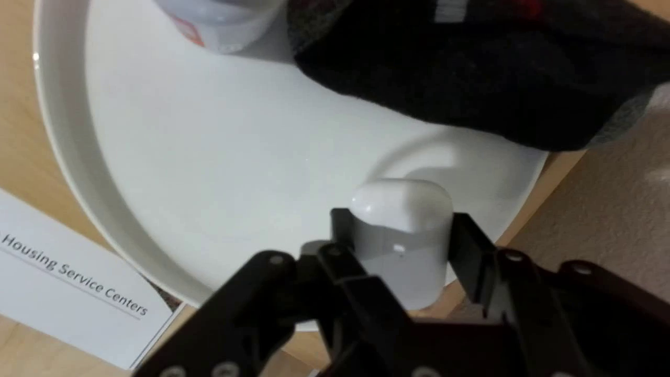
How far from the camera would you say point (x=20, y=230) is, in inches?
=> Its depth is about 8.6 in.
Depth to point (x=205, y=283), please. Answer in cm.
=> It's about 20.9 cm away.
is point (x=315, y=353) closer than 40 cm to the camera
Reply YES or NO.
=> YES
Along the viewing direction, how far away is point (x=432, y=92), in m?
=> Somewhere near 0.203 m.
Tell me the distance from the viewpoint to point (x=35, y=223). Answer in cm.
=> Its depth is about 21.8 cm.
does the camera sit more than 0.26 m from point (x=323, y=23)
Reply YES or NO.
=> NO
